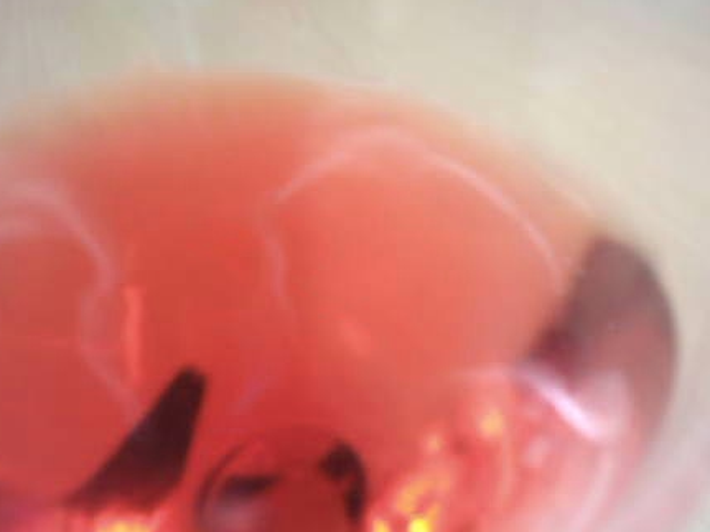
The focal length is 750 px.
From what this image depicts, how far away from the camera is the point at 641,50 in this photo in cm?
51.6

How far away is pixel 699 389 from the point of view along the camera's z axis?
0.243 meters

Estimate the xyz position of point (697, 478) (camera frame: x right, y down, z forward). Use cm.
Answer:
(9.7, 6.0, 21.4)

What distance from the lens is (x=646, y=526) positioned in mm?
203

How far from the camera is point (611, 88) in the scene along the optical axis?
18.06 inches

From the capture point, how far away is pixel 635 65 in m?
0.491

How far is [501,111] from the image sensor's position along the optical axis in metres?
0.429

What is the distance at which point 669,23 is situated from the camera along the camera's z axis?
0.562 m

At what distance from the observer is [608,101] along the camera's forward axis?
44.1 cm

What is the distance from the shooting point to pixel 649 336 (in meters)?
0.268

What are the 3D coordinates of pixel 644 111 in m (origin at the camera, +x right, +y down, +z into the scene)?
(0.169, -0.090, 0.428)
